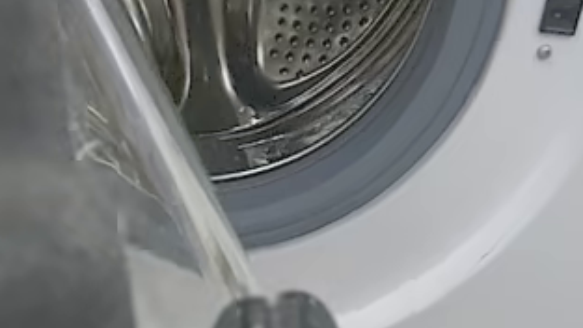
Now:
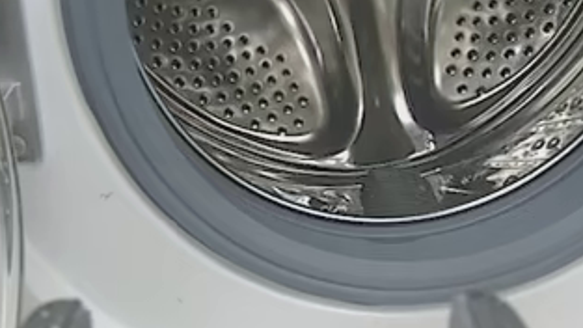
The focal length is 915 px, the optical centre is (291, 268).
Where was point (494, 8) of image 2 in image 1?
out of view
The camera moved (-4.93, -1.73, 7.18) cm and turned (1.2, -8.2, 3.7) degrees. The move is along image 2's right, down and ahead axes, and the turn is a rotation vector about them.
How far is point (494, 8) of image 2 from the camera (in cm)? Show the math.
In image 1: out of view, so can't triangulate
Depth by eye ≈ 81.3 cm
